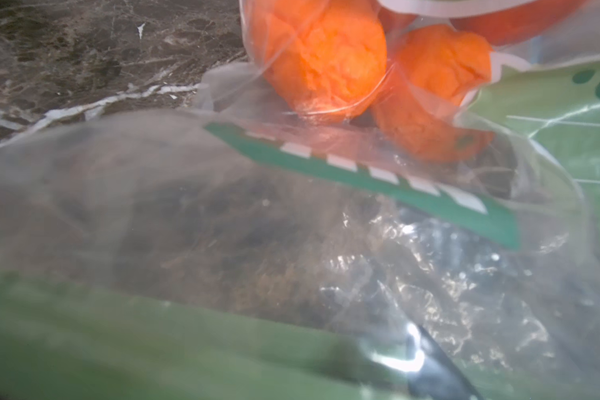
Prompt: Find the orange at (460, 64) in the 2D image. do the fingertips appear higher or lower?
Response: lower

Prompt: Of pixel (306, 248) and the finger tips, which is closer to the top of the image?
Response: pixel (306, 248)

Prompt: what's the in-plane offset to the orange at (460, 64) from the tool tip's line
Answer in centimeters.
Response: 6.0 centimeters to the right, 8.0 centimeters up

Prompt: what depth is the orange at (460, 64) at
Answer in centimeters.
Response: 11.8 centimeters

